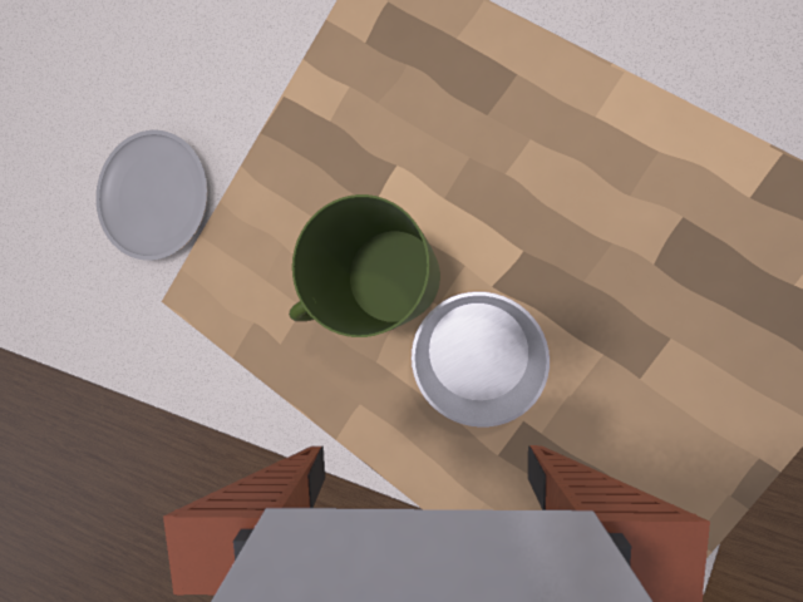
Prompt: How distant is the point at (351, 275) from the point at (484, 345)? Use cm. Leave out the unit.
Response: 14.5

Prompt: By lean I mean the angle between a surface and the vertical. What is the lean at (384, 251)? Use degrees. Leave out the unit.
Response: 90

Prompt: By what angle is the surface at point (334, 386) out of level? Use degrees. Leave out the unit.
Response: 0

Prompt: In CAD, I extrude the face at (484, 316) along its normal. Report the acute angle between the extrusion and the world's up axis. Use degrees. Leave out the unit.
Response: 0

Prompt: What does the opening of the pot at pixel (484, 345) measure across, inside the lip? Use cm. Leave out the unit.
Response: 10.4

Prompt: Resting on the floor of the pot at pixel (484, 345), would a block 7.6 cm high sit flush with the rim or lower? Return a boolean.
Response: false

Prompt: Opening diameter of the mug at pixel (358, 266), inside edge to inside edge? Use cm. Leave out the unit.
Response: 9.4

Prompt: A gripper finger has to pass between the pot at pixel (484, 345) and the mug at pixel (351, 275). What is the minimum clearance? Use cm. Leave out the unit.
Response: 0.6

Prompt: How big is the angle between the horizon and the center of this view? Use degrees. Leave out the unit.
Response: 79

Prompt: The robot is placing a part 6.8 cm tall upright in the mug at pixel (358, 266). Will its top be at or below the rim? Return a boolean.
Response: true

